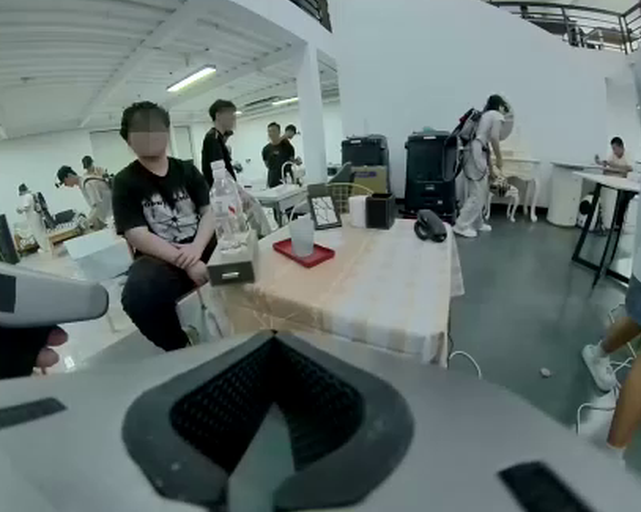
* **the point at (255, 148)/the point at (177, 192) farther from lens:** point at (255, 148)
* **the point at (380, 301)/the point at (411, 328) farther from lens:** point at (380, 301)
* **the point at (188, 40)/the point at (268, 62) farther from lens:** point at (268, 62)
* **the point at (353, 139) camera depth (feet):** 9.1
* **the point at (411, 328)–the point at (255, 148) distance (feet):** 17.2
